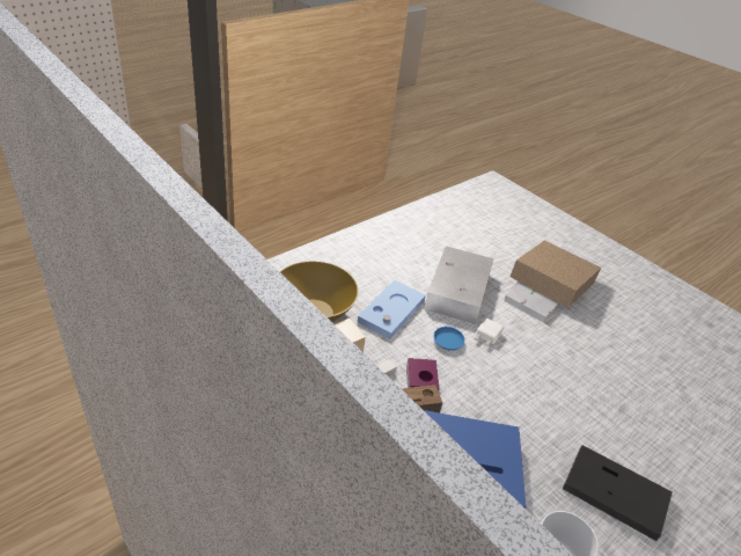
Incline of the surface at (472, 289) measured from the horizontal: 1°
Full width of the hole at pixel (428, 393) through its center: 1.8 cm
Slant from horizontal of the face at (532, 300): 1°
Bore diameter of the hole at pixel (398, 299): 3.6 cm
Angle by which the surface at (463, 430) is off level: 0°
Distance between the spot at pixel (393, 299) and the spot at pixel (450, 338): 13.5 cm
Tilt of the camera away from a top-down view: 51°
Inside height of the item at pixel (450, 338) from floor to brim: 0.9 cm
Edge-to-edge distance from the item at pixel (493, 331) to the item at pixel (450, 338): 1.8 cm
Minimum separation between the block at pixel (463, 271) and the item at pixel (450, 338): 3.9 cm
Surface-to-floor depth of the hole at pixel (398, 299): 0.5 cm
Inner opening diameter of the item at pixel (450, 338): 5.4 cm
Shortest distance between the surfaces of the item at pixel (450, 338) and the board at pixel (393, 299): 5.8 cm
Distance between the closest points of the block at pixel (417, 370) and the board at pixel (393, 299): 6.8 cm
